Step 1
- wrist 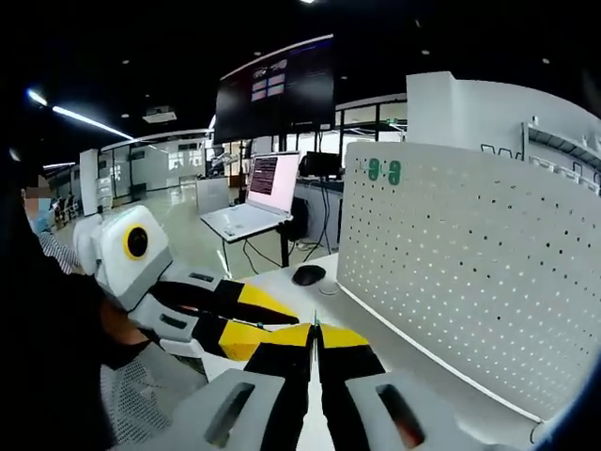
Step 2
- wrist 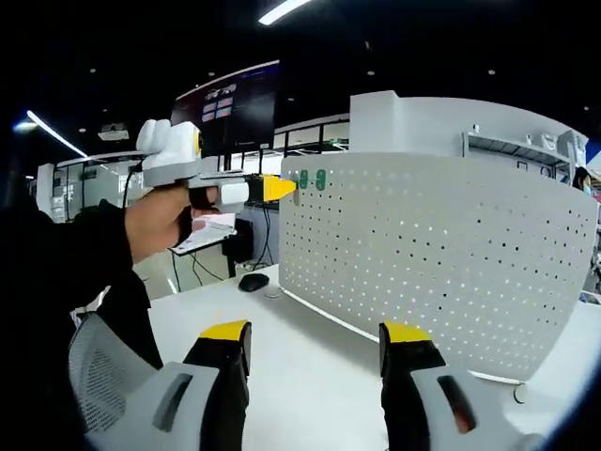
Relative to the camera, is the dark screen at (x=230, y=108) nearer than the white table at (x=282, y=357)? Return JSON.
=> {"value": false}
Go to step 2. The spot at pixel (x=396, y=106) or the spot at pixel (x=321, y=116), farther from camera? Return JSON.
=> {"value": "spot at pixel (x=321, y=116)"}
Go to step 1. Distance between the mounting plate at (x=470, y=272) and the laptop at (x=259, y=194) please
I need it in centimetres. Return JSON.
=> {"value_cm": 80.3}
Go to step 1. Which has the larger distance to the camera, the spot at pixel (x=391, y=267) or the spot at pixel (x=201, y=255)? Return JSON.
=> {"value": "spot at pixel (x=201, y=255)"}
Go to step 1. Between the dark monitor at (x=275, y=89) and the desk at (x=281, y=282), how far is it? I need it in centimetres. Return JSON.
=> {"value_cm": 63.0}
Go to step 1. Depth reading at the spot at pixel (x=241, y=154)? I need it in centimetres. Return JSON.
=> {"value_cm": 370.4}
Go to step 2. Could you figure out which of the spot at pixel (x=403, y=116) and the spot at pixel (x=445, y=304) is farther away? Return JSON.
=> {"value": "spot at pixel (x=403, y=116)"}
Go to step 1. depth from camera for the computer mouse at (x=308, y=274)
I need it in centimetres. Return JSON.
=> {"value_cm": 55.2}
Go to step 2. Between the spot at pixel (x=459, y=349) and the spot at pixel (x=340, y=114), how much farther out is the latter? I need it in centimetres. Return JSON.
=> {"value_cm": 326.6}
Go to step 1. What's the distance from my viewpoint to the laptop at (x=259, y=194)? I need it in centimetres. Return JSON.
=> {"value_cm": 83.9}
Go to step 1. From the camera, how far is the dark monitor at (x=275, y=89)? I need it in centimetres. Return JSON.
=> {"value_cm": 54.9}
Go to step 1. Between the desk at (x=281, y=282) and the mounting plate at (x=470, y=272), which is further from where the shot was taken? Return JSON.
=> {"value": "desk"}
